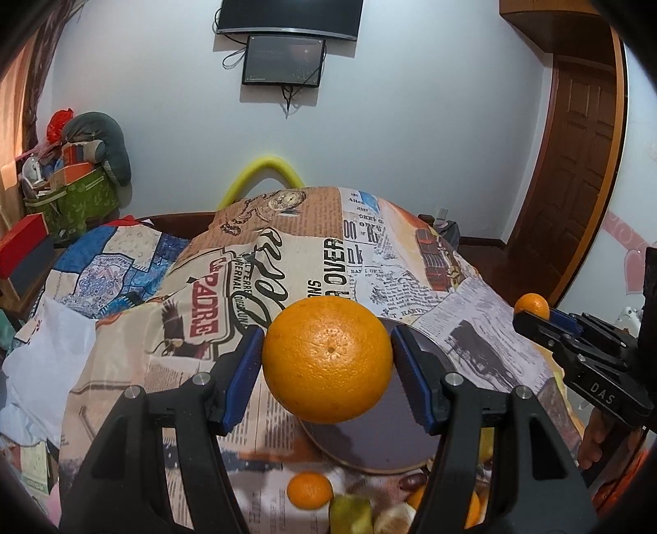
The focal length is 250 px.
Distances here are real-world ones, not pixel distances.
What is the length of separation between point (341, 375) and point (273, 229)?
445mm

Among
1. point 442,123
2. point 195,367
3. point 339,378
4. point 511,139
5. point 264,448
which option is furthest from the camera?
point 511,139

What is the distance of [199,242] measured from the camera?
21.90 inches

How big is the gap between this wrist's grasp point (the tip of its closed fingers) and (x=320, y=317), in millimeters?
28

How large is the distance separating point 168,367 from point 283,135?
1.299m

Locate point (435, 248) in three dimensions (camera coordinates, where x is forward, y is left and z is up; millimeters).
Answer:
(572, -255, 40)

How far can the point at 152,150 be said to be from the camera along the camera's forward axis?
1.070 meters

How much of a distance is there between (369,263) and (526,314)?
1.214ft

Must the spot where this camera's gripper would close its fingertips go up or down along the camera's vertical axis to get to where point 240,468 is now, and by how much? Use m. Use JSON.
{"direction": "down", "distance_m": 0.138}

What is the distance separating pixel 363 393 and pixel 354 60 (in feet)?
4.927

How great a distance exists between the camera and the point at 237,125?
3.739 feet

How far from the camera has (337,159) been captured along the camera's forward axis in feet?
4.506

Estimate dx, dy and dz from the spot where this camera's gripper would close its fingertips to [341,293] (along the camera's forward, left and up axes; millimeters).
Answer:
(291, -20, -14)

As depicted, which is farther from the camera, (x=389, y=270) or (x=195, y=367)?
(x=389, y=270)

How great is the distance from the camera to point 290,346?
98mm

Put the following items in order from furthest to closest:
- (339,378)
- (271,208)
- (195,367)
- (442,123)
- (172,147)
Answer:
(442,123) → (172,147) → (271,208) → (195,367) → (339,378)

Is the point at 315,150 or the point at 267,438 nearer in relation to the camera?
the point at 267,438

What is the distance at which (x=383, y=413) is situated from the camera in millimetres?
228

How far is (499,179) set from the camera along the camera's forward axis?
1.652 metres

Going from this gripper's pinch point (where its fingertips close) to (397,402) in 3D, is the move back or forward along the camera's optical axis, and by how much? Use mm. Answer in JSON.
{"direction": "forward", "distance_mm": 107}

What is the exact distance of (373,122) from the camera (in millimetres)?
1273

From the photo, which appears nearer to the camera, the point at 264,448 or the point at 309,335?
the point at 309,335

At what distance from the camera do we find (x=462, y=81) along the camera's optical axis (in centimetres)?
115.4

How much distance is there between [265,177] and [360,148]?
57.0 cm

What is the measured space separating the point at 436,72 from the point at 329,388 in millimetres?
1729

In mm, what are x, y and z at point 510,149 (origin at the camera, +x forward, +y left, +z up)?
(1494, -1462, 931)

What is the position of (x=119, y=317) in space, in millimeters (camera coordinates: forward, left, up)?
(253, 289, -72)
